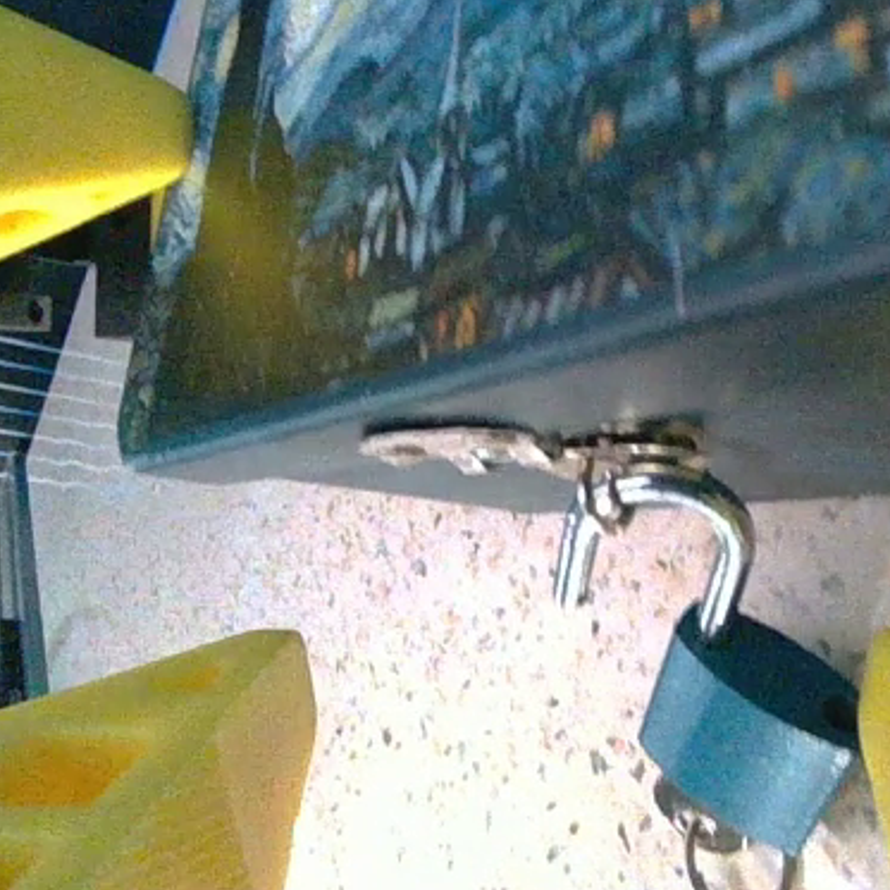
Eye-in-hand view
Looking at this photo directly, which side of the picture is the key located at (695, 853) on, right or left?
right

Sliding the key located at (695, 853) straight sideways out of the frame, which way is the longer trip, right or left?
left

